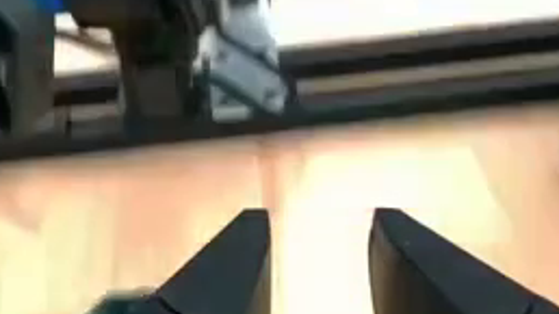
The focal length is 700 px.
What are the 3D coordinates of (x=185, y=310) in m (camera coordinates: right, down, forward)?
(-0.010, 0.015, 0.071)

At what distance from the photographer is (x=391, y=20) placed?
0.553 meters

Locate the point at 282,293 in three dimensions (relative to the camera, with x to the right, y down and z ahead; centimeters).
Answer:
(0.1, 7.5, 39.1)

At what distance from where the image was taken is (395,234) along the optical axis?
0.094 metres

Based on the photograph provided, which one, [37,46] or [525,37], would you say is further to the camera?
[525,37]

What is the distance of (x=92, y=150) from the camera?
480 mm

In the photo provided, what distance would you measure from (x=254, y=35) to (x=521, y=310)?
1.478ft

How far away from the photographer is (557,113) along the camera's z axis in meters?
0.480

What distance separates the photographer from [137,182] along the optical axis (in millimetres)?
457

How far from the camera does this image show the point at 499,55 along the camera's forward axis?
505 mm

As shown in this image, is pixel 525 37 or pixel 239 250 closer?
pixel 239 250

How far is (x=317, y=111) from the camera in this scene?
0.475 metres

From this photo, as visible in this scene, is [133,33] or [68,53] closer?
[133,33]

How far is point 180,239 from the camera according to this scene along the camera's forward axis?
0.423 meters

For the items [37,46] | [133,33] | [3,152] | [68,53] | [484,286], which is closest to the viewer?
[484,286]

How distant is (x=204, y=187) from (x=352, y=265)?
4.38 inches

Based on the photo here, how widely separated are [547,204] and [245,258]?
0.377 meters

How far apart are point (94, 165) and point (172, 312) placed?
1.369 feet

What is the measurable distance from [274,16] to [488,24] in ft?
0.556

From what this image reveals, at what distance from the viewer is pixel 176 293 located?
7.5cm

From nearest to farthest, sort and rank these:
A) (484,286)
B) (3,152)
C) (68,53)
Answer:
(484,286)
(3,152)
(68,53)

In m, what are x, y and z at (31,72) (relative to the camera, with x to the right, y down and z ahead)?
(-0.087, -0.030, 0.237)

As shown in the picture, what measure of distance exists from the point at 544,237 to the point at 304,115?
16.9cm
